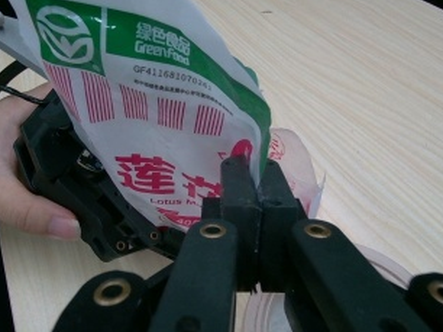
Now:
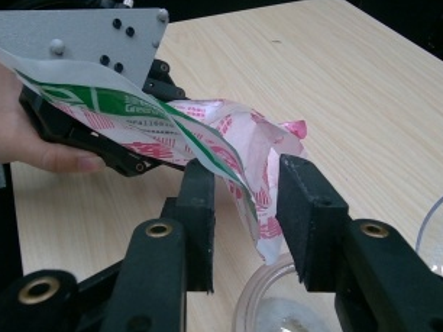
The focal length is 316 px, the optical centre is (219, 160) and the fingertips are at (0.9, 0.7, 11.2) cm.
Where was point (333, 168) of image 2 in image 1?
[342, 141]
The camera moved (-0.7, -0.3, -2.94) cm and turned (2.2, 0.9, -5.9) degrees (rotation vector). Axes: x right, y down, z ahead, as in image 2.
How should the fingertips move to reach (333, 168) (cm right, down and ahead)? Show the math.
In image 1: (342, 141)
Lens distortion: small
With the camera's turn undone = (342, 141) rotated by (-2.2, -0.9, 5.9) degrees = (337, 166)
Parallax in x = 337 - 333 = 4 px, too small to triangulate
Depth by eye: about 32.8 cm
Right of the camera = (x - centre x) * depth / focal length = (333 - 219) * 32.8 / 316 = 11.8 cm
Down from the camera = (y - centre y) * depth / focal length = (168 - 160) * 32.8 / 316 = 0.8 cm
From the fingertips = (right, down, depth) - fingertips = (11.8, 0.8, 32.8) - (0.9, 0.7, 11.2) = (10.9, 0.1, 21.6) cm
Would closing now pinch that exact spot? no
